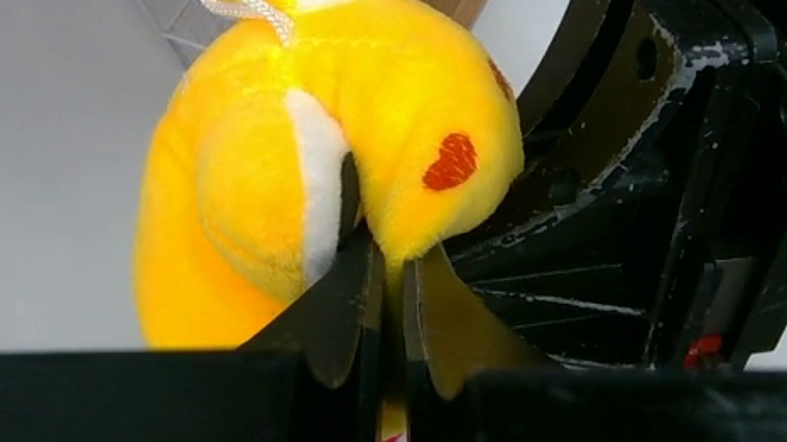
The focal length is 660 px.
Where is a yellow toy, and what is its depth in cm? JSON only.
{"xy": [335, 66], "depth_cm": 13.1}
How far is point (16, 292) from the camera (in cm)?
51.5
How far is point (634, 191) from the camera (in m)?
0.133
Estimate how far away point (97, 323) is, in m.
0.492
